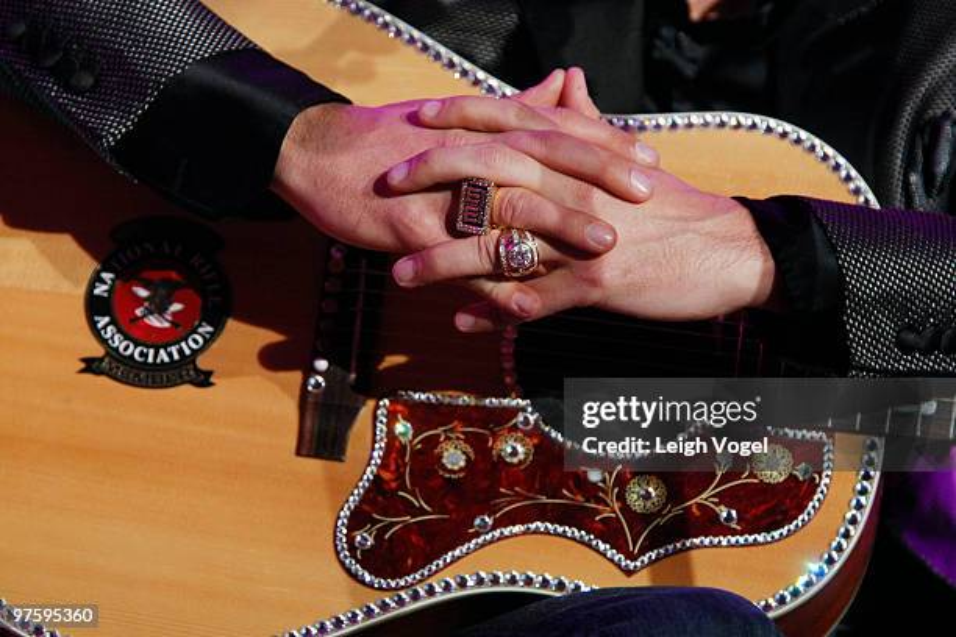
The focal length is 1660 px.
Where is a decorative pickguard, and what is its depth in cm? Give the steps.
Pixel: (533, 492)
Opposite edges: (355, 492), (824, 492)
Apparent span = 824 - 355 = 469 px
True span ~ 21.7 cm
Depth = focal length * true span / apparent span = 1660 * 21.7 / 469 = 76.8 cm
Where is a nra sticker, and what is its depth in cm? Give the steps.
Pixel: (156, 303)
Opposite edges: (138, 386), (177, 219)
Apparent span = sqrt((177 - 138)**2 + (386 - 219)**2) = 171 px
True span ~ 8.3 cm
Depth = focal length * true span / apparent span = 1660 * 8.3 / 171 = 80.6 cm
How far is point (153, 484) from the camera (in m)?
0.791
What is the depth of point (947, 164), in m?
0.796
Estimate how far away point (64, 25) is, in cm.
77.2
